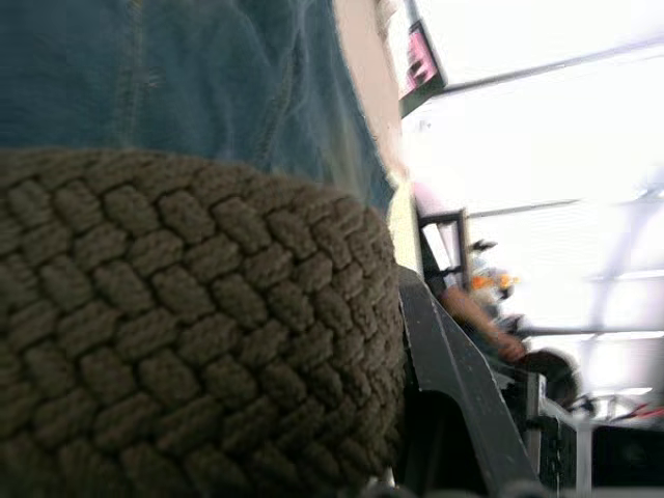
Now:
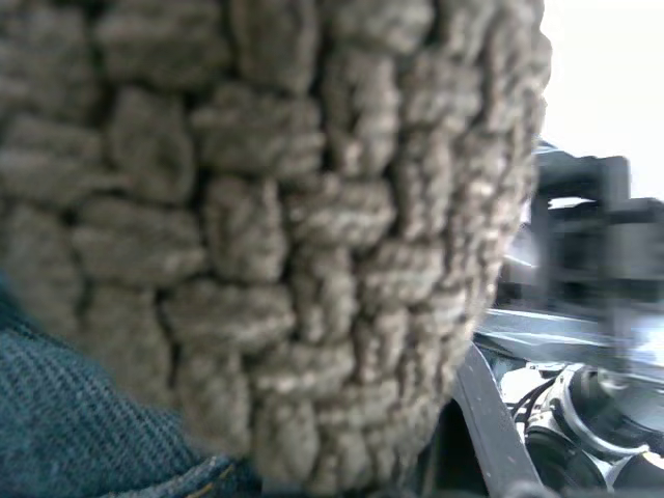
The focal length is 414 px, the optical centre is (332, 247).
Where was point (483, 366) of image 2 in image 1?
on the gripper
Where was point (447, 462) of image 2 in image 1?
on the gripper
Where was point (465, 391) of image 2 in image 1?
on the gripper
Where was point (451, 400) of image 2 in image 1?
on the gripper
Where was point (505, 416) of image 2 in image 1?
on the gripper
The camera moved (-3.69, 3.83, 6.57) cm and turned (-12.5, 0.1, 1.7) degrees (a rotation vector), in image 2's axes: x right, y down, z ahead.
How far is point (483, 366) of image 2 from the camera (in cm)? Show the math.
Match in image 1: it moves with the camera, so can't triangulate
Estimated depth ≈ 7.3 cm
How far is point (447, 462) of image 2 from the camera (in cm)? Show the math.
Match in image 1: it moves with the camera, so can't triangulate
Estimated depth ≈ 6.3 cm
